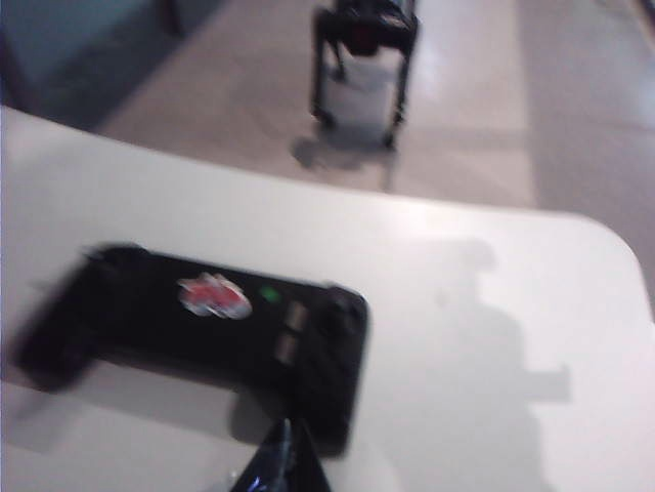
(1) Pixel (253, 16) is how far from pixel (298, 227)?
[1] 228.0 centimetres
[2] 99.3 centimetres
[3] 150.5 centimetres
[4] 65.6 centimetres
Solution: 1
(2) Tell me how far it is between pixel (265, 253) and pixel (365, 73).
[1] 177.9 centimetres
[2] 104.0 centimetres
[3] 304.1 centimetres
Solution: 1
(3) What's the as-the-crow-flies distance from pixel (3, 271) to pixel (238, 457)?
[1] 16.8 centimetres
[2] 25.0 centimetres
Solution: 2
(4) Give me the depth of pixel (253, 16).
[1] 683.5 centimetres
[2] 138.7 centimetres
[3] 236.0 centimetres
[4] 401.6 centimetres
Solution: 3
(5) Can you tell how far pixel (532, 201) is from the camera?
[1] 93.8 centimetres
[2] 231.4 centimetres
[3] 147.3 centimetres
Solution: 3
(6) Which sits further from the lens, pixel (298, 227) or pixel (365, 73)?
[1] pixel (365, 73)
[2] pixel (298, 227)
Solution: 1
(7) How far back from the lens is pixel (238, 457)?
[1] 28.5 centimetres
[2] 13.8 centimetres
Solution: 1
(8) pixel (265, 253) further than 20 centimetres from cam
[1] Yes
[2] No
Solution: 1
